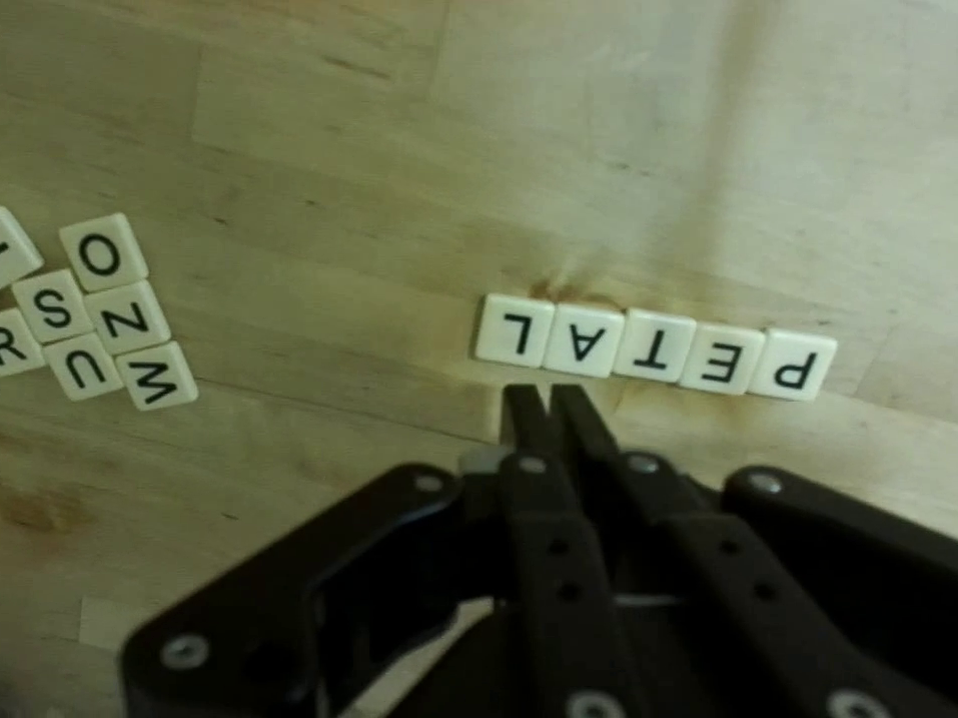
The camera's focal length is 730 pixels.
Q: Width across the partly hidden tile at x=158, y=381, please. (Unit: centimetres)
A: 1.9 cm.
